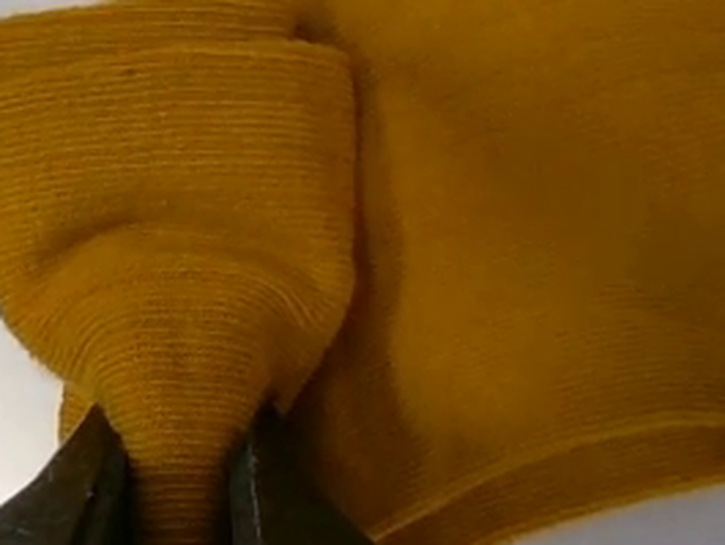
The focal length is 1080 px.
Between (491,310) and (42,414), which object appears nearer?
(491,310)

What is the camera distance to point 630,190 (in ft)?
0.404

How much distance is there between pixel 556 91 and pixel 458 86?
0.012m

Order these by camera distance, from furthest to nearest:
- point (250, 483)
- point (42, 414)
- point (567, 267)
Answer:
point (42, 414) → point (567, 267) → point (250, 483)

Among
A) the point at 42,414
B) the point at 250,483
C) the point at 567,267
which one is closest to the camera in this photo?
the point at 250,483

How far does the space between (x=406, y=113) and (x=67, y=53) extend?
4.2cm

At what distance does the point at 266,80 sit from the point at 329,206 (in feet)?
0.055

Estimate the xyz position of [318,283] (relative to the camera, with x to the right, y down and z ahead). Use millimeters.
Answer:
(-6, 1, 130)

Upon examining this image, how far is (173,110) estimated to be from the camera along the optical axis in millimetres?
125

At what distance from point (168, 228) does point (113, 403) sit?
0.022m

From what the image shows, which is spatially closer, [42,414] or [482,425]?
[482,425]

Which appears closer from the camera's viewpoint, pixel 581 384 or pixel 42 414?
pixel 581 384

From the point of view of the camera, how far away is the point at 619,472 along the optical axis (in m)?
0.132

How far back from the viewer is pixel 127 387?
118 mm

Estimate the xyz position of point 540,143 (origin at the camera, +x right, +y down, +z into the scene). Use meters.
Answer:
(0.020, -0.015, 0.127)

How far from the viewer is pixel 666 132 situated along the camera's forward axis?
0.121 m

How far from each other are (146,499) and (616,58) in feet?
0.231

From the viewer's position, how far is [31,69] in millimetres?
124

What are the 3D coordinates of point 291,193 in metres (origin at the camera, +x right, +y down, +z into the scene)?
(-0.009, -0.009, 0.128)

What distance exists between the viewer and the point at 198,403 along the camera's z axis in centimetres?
11.9

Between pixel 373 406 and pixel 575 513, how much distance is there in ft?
0.091

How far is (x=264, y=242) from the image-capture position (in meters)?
0.128

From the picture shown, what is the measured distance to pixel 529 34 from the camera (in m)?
0.124
